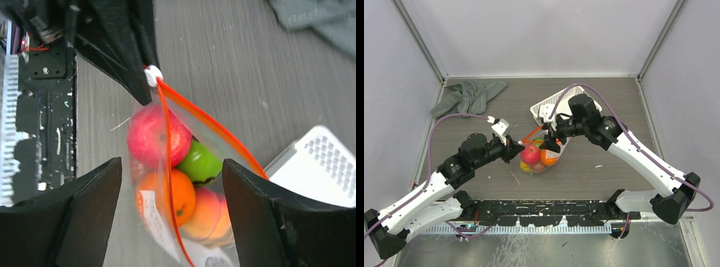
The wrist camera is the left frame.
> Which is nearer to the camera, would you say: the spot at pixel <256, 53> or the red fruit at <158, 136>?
red fruit at <158, 136>
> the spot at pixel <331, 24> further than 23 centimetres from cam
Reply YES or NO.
YES
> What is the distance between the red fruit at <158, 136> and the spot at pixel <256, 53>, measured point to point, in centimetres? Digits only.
35.2
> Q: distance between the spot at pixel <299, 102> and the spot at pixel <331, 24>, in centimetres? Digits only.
19.6
